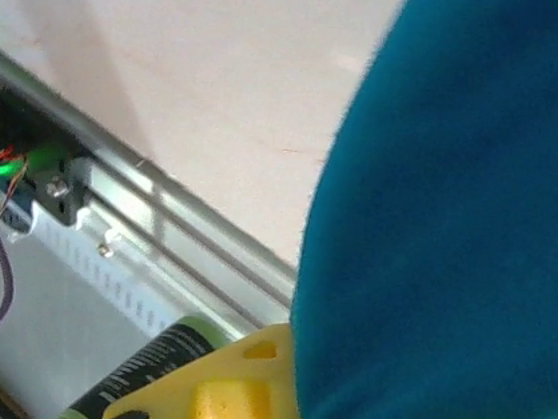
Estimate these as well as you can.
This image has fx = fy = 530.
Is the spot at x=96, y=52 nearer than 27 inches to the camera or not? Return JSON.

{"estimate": true}

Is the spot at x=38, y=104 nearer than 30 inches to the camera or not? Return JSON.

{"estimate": true}

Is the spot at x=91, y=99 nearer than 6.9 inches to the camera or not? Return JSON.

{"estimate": false}

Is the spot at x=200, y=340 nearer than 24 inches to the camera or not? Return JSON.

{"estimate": true}

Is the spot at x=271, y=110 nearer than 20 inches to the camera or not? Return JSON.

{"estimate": true}

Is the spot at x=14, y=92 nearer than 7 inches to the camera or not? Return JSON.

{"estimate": false}

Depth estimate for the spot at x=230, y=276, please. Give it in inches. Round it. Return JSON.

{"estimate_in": 11}

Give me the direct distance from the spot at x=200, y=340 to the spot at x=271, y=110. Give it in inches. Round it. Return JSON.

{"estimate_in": 6}

